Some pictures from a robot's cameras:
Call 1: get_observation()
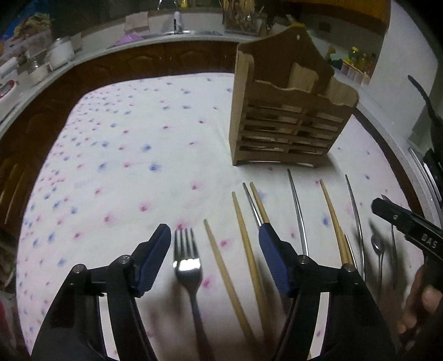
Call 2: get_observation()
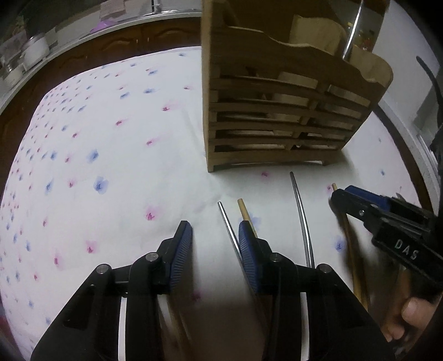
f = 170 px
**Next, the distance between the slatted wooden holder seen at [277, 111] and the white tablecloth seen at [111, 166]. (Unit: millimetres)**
150 millimetres

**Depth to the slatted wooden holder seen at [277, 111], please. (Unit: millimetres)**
96 millimetres

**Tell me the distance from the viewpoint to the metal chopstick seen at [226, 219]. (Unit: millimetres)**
129 millimetres

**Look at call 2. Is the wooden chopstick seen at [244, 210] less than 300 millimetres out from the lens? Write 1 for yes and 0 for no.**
1

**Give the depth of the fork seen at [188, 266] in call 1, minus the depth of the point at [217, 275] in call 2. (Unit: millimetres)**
38 millimetres

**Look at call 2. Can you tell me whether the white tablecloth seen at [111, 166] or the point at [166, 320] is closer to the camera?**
the point at [166, 320]

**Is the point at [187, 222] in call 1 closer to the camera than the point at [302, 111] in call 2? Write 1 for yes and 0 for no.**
0

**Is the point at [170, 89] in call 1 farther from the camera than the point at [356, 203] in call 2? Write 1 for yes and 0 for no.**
1

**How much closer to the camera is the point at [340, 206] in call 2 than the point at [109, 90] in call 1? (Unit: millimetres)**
221 millimetres

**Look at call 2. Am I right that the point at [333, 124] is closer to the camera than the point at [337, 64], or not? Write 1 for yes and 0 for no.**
0

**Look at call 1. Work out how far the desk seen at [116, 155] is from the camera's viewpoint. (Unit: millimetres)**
220 millimetres

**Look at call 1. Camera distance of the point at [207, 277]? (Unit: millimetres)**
142 millimetres

